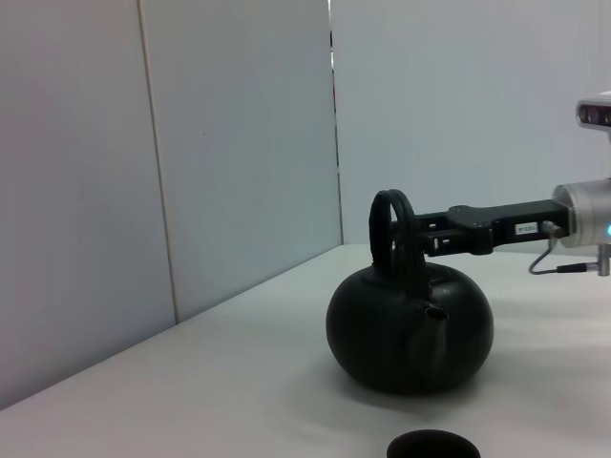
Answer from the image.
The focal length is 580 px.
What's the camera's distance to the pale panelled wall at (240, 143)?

76 cm

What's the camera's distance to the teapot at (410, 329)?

42 cm

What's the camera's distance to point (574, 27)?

77 cm

